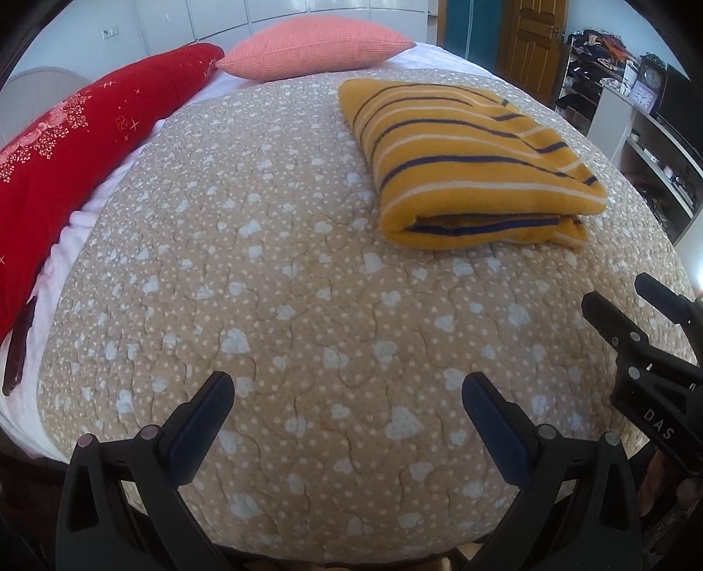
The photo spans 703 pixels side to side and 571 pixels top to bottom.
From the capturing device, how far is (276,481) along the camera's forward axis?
0.109 meters

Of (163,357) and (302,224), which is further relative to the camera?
(302,224)

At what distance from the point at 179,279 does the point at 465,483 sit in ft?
0.757

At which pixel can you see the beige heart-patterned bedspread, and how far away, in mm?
[307,316], 153 mm

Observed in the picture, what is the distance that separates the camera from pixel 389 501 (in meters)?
0.105

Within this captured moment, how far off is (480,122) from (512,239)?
0.093 meters

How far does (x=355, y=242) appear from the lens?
0.180m

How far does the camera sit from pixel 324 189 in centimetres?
21.5

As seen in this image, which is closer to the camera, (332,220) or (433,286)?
(433,286)

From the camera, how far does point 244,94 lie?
38.2 cm

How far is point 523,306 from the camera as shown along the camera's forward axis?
5.80 inches

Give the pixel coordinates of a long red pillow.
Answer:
[66,157]

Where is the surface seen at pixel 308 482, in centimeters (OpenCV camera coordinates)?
(-1.9, 9.2, 10.9)

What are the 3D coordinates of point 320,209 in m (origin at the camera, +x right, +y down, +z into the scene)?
(-0.022, -0.066, 0.202)

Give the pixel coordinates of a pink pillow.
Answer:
(316, 48)

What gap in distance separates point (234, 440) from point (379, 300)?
0.370 feet

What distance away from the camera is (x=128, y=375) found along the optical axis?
0.436 ft

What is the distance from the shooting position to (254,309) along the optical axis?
159 millimetres

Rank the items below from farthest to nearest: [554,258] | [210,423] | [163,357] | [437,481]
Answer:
[554,258] → [163,357] → [437,481] → [210,423]

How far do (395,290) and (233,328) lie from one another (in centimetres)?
10.0
